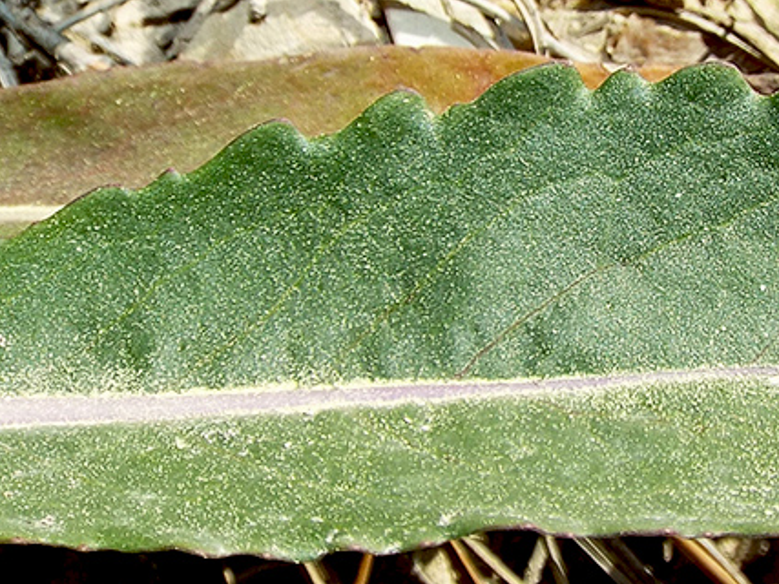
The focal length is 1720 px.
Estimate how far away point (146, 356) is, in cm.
9.7
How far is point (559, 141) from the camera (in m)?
0.10
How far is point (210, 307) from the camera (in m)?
0.10
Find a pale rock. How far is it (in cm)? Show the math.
Pixel: (283, 24)
Edge pixels: (181, 50), (365, 13)
Size in pixels = sqrt((365 - 181)^2 + (50 - 13)^2) = 188 px
Physical size ≈ 1.4 cm
Distance = focal length * physical size / size in pixels = 1720 * 1.4 / 188 = 12.8 cm
